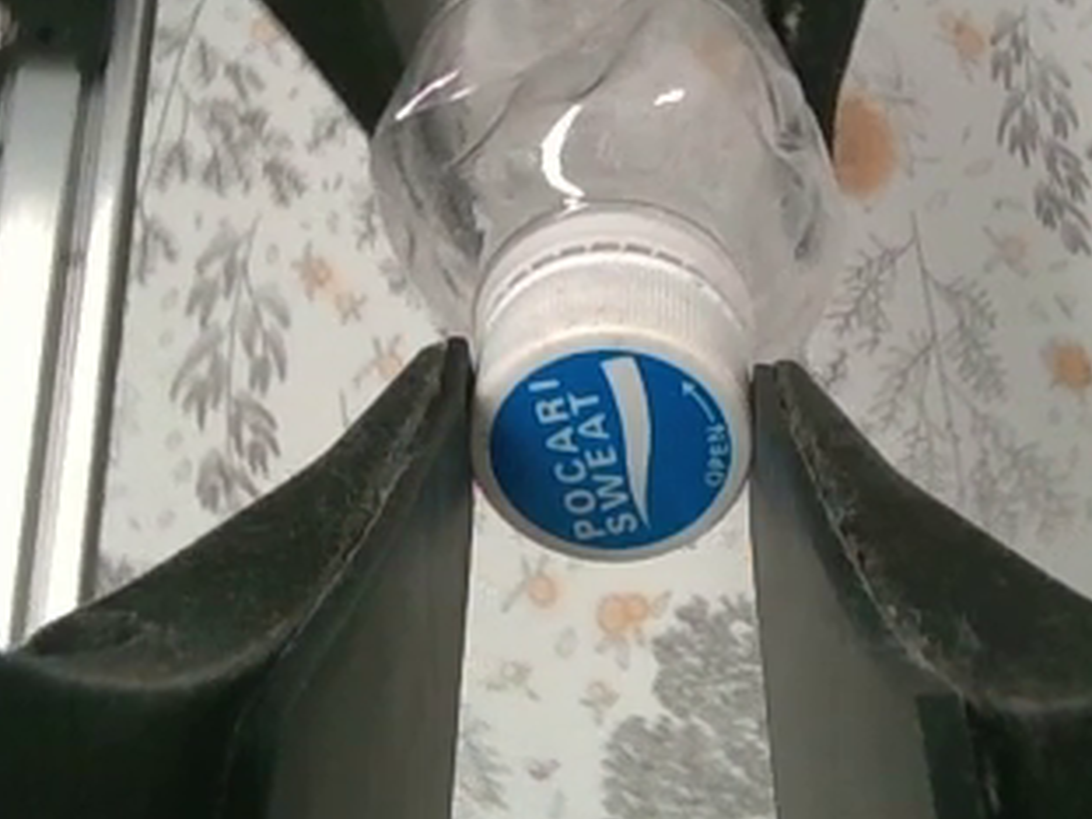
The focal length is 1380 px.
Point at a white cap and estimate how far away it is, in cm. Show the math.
Location: (614, 309)
Opposite edges: (612, 208), (612, 558)
Apparent size = 558 − 208 = 350 px
Actual size ≈ 3.7 cm
Depth = focal length × actual size ÷ apparent size = 1380 × 3.7 ÷ 350 = 14.6 cm
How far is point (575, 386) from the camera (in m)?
0.135
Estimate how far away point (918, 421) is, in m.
0.490
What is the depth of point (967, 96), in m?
0.548
